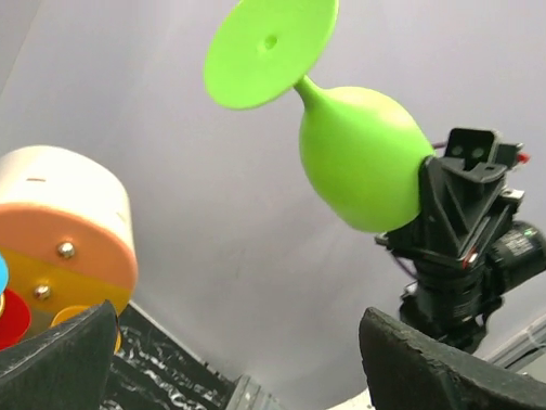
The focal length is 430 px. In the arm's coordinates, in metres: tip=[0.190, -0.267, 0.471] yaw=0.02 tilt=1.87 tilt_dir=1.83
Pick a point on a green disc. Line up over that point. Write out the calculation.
Green disc: pixel (265, 46)
Where the gripper would land: below the picture
Offset right in the picture ~ -0.040 m
Offset up in the picture ~ 0.100 m
Picture right, in the arm's axes = (cos(yaw), sin(yaw)) = (cos(0.02), sin(0.02)) = (1.000, 0.020)
Picture up, in the arm's axes = (-sin(yaw), cos(yaw)) = (-0.020, 1.000)
Move = offset right * picture right + offset up * picture up = -0.040 * (1.000, 0.020) + 0.100 * (-0.020, 1.000) = (-0.042, 0.099) m
Target = tip + move = (0.190, -0.267) + (-0.042, 0.099) = (0.148, -0.168) m
Distance to move = sqrt((-0.042)**2 + 0.099**2) = 0.108 m
Lined up already (within 0.02 m)? 0.108 >= 0.02, so no
